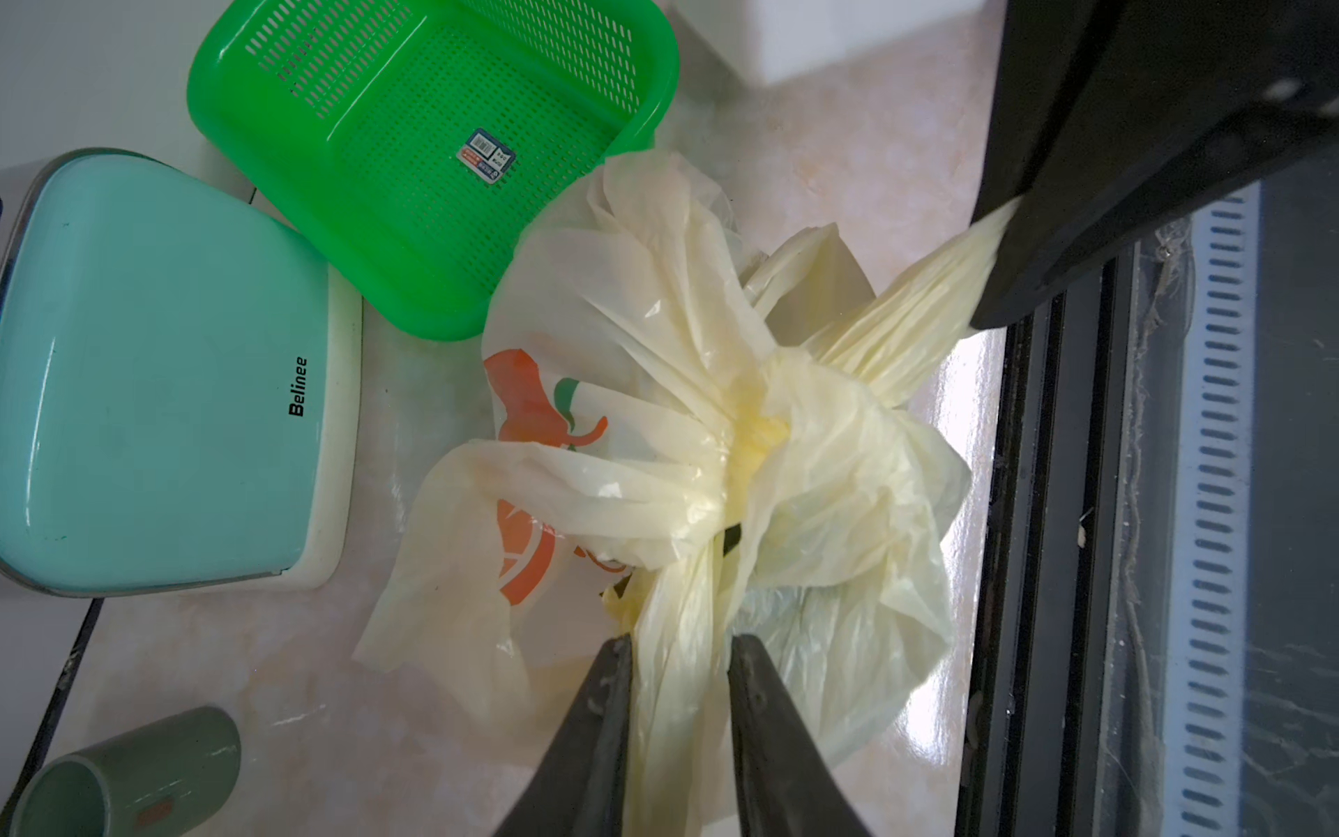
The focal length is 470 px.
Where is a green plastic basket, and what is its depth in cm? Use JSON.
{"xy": [436, 145], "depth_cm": 44.1}
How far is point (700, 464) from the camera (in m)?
0.093
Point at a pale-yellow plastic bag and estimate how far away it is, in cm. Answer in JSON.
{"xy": [629, 327], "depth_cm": 9.8}
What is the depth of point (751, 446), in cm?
9.4
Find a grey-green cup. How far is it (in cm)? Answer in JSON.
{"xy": [124, 782], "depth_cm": 30.6}
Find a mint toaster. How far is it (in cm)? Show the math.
Position in the image: (159, 362)
Edges: (181, 172), (181, 592)
Size in the image = 592 - 172 = 420 px
True size ~ 24.6 cm
Distance = focal length * true size / size in the image = 470 * 24.6 / 420 = 27.5 cm
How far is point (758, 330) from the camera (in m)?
0.097
